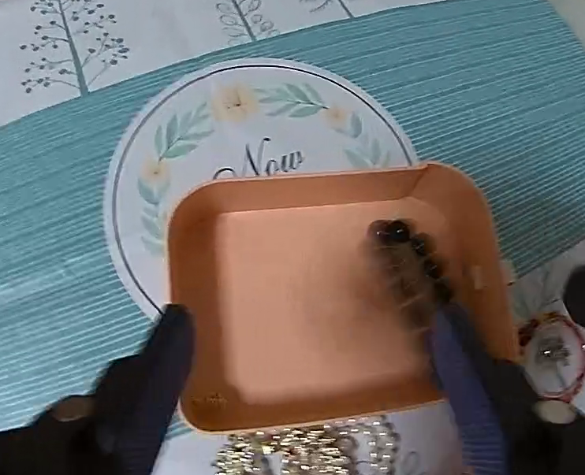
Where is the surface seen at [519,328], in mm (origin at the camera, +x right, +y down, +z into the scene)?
(146, 61, 288)

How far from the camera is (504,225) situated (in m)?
0.309

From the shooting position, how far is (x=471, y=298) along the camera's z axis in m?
0.278

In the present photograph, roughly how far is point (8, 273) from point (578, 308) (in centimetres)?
29.4

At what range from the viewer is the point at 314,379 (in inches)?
10.48

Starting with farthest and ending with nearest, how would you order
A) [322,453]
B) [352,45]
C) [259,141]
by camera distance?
[352,45] → [259,141] → [322,453]

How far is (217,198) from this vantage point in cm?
26.3

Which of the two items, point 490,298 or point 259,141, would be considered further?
point 259,141

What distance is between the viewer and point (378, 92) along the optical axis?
0.329 metres

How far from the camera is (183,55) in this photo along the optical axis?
12.66 inches

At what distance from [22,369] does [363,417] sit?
197 mm

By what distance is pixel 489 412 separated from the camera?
0.081 metres

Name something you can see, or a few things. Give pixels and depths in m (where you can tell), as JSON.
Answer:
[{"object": "red string bracelet", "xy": [556, 353]}, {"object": "black bead bracelet", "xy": [419, 245]}, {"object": "pink tray", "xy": [311, 227], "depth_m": 0.292}]

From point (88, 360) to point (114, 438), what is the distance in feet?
0.665

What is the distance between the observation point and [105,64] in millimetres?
313

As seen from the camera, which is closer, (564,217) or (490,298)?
(490,298)

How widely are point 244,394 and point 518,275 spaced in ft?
0.625

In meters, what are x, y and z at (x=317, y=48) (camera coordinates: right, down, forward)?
(0.018, -0.137, 0.335)
